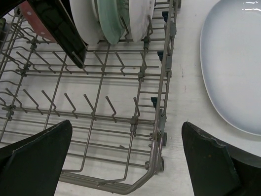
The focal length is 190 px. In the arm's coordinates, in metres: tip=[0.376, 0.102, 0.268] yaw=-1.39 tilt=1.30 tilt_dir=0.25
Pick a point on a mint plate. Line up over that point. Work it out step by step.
Mint plate: pixel (109, 8)
Spot straight below the gripper: (150, 150)
Error right in the picture ≈ -0.055 m
Error up in the picture ≈ 0.226 m
Picture right, in the arm's axes = (cos(yaw), sin(yaw)) = (cos(-1.39), sin(-1.39)) = (0.180, -0.984)
Picture up, in the arm's axes = (-sin(yaw), cos(yaw)) = (0.984, 0.180)
Move = error right × picture right + error up × picture up = -0.055 × (0.180, -0.984) + 0.226 × (0.984, 0.180) = (0.212, 0.095) m
New position = tip + move = (0.376, 0.102) + (0.212, 0.095) = (0.588, 0.197) m
Length of the move = √(0.212² + 0.095²) = 0.232 m
Lined up before moving (within 0.02 m)? 0.232 ≥ 0.02, so no
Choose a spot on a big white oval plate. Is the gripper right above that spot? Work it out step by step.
Big white oval plate: pixel (247, 57)
Spot straight below the gripper: (150, 150)
Error right in the picture ≈ 0.189 m
Error up in the picture ≈ 0.202 m
Picture right, in the arm's axes = (cos(yaw), sin(yaw)) = (cos(-1.39), sin(-1.39)) = (0.180, -0.984)
Picture up, in the arm's axes = (-sin(yaw), cos(yaw)) = (0.984, 0.180)
Move = error right × picture right + error up × picture up = 0.189 × (0.180, -0.984) + 0.202 × (0.984, 0.180) = (0.233, -0.150) m
New position = tip + move = (0.376, 0.102) + (0.233, -0.150) = (0.609, -0.048) m
Length of the move = √(0.233² + (-0.150)²) = 0.277 m
Lined up (within 0.02 m)? 0.277 ≥ 0.02, so no
